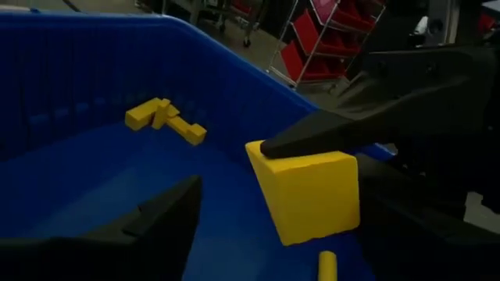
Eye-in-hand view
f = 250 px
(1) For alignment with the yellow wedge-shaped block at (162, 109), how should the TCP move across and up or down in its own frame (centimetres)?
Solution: left: 19.1; down: 5.5
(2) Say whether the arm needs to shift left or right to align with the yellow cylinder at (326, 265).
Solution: right
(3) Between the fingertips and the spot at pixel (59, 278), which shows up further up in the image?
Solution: the fingertips
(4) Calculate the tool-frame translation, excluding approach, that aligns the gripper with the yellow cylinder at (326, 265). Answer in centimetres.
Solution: right: 11.1; down: 27.2
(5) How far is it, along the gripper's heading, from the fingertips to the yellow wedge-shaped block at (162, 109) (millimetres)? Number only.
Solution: 400
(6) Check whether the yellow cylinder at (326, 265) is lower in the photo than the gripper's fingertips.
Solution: yes
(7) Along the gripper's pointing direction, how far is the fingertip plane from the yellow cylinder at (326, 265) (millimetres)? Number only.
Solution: 220
